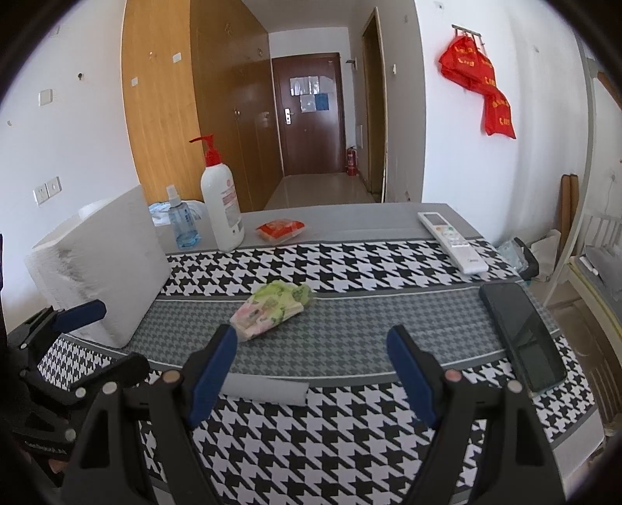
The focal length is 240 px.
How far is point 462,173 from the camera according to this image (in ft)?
3.555

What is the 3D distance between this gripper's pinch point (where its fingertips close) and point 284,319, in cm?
12.1

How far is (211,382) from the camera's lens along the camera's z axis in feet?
0.252

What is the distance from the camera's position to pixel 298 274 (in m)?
0.321

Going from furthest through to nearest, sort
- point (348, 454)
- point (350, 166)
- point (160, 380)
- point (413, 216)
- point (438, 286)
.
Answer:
point (350, 166) → point (413, 216) → point (438, 286) → point (348, 454) → point (160, 380)

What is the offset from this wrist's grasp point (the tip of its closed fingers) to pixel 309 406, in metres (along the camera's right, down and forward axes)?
(-0.003, 0.080, 0.042)

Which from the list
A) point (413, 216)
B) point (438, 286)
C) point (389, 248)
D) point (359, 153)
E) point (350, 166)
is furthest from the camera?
point (350, 166)

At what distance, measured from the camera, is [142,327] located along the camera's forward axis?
251 mm

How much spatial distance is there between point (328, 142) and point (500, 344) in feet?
12.149

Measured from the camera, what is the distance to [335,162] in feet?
11.487

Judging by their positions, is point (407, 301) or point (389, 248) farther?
point (389, 248)

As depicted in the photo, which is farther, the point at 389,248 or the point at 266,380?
the point at 389,248

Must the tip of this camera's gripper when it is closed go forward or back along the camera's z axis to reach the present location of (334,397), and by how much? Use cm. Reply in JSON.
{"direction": "forward", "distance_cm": 4.6}

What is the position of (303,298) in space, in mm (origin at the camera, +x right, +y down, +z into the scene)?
(-9, 37, 258)

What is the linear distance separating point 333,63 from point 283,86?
828mm

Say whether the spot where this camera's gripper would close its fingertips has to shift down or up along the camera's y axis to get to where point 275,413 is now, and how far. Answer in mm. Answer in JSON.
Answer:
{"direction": "down", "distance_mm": 86}

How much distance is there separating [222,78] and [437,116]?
1490mm

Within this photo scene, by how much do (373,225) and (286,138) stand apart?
11.410 ft

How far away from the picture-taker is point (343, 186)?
117.73 inches

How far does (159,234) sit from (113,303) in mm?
339

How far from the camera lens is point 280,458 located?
0.438 feet

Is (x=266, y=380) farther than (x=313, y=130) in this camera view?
No

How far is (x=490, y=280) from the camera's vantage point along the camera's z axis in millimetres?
268

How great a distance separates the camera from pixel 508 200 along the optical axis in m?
1.127

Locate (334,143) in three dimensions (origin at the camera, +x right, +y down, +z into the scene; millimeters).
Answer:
(348, -1863, 3327)

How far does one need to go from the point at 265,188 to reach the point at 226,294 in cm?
251.9

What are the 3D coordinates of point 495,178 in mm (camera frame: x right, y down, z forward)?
(1121, -528, 1063)
